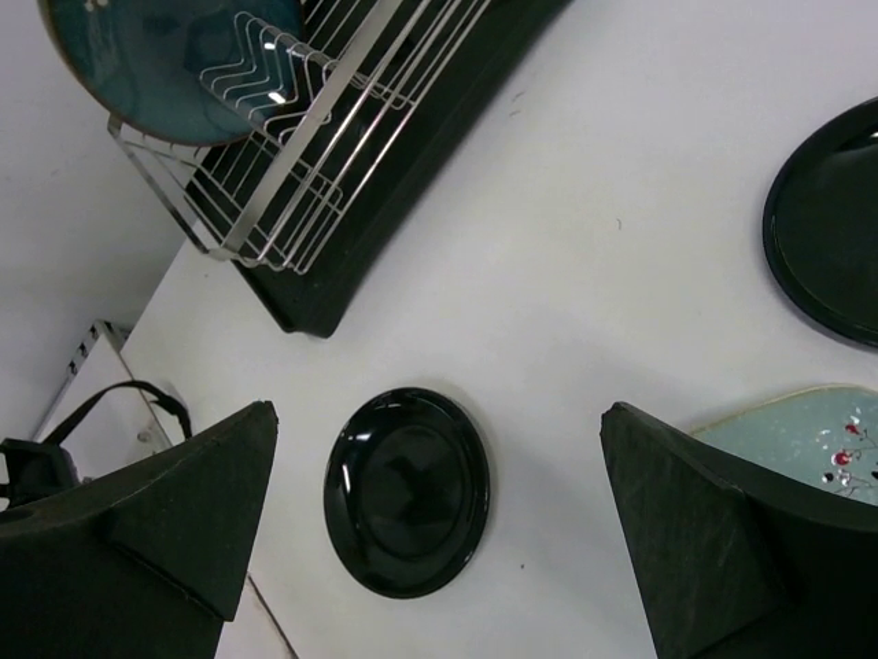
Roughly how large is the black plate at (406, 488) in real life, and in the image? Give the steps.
True size ≈ 14.8 cm
Edge pixels: (406, 389), (406, 597)
Size in pixels = 597 − 389 = 208 px
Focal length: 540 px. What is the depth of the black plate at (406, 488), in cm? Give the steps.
Distance = focal length × true size ÷ size in pixels = 540 × 14.8 ÷ 208 = 38.4 cm
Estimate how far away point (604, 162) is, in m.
0.395
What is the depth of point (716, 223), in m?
0.341
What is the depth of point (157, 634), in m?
0.086
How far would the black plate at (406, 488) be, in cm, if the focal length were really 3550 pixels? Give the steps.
Distance = focal length × true size ÷ size in pixels = 3550 × 14.8 ÷ 208 = 252.6 cm
